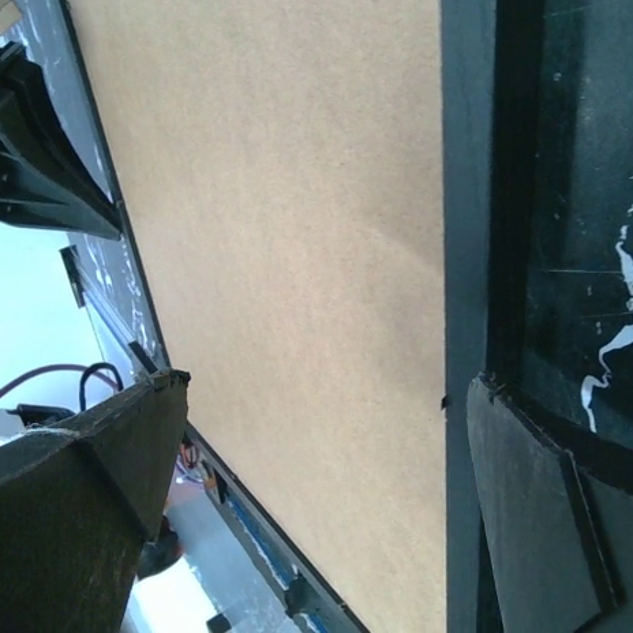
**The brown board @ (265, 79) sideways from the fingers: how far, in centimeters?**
left 2.2

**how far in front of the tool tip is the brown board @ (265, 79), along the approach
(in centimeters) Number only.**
11.6

